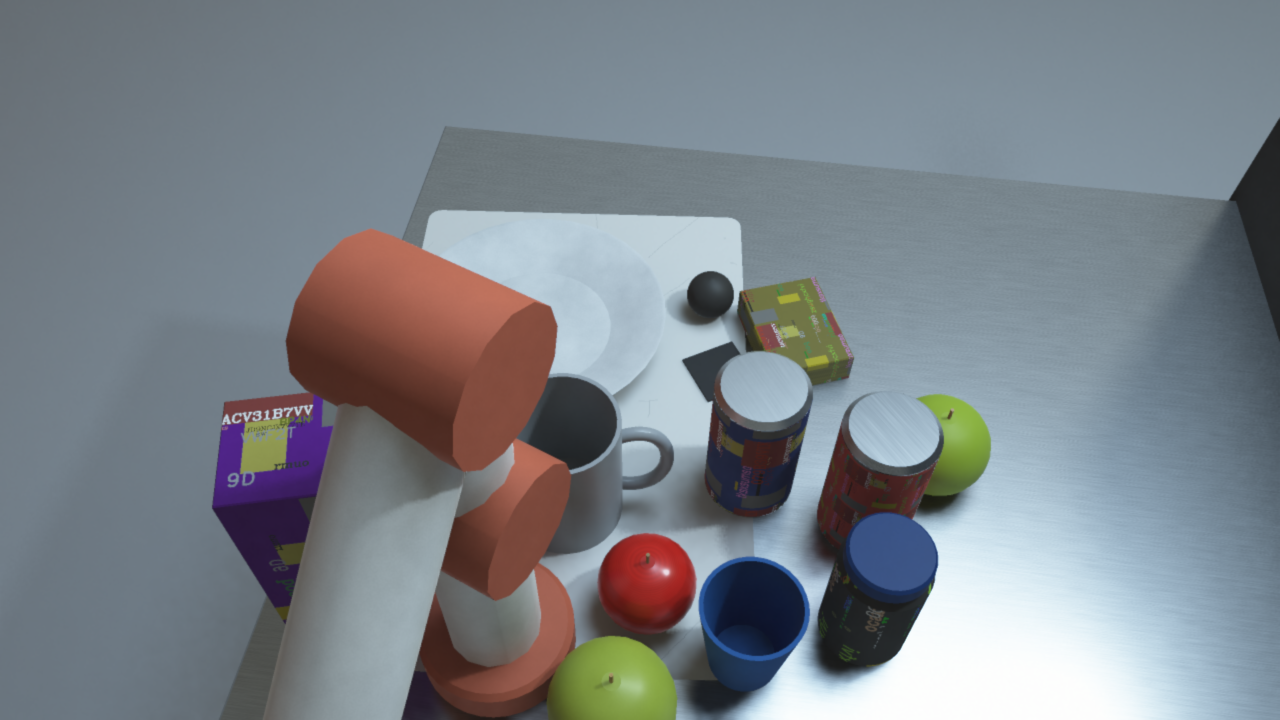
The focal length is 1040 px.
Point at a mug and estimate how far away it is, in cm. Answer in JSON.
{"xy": [577, 440], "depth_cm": 77.6}
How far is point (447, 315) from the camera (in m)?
0.416
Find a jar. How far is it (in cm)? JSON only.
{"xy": [877, 588], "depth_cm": 61.8}
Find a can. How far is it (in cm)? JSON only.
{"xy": [756, 432], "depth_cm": 67.9}
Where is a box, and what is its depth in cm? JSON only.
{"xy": [796, 328], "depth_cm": 84.6}
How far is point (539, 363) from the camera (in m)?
0.462
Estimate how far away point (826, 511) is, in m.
0.739
